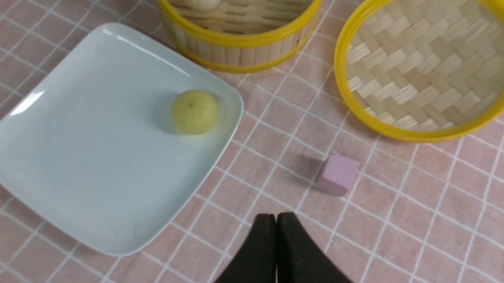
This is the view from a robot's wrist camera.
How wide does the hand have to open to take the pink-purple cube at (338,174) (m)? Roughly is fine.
roughly 0.04 meters

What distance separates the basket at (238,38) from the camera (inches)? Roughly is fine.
roughly 17 inches

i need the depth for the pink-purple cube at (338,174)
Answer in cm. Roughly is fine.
roughly 40 centimeters

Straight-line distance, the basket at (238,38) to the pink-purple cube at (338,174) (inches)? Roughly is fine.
roughly 8 inches

